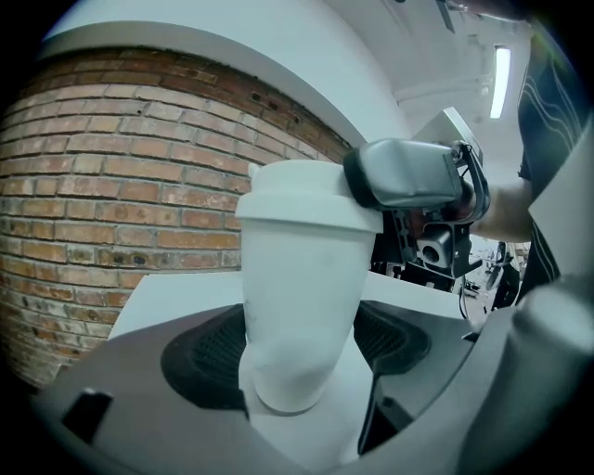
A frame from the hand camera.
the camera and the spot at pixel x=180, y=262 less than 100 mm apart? No.
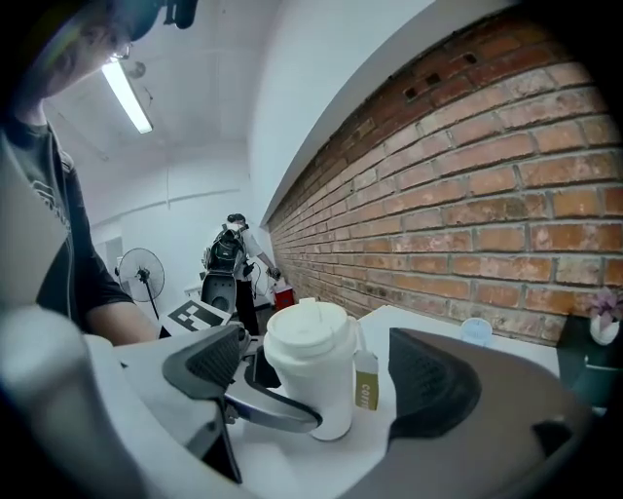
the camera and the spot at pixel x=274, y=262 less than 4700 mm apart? Yes.
